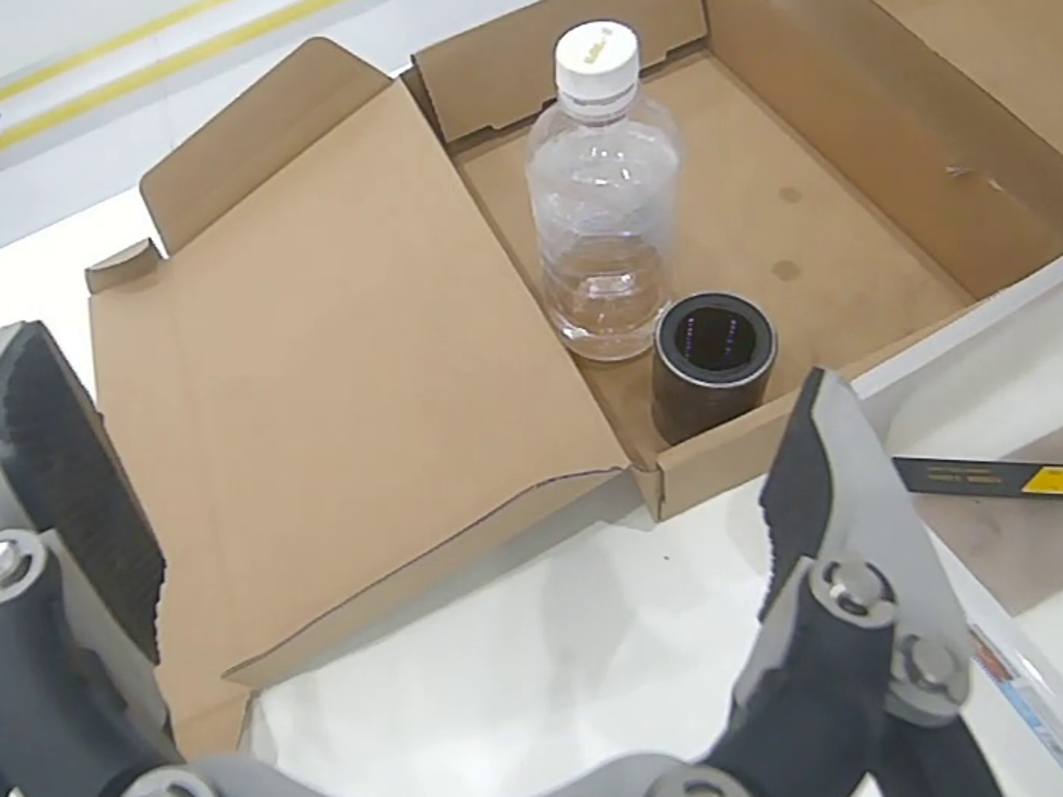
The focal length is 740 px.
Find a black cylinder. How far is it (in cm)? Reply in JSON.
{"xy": [717, 344], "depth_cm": 33.7}
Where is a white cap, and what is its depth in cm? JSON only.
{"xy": [602, 51], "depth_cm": 26.3}
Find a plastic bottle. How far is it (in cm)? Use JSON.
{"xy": [602, 169], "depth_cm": 29.6}
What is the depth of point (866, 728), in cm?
7.0
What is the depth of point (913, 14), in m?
0.49
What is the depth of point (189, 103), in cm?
208.2
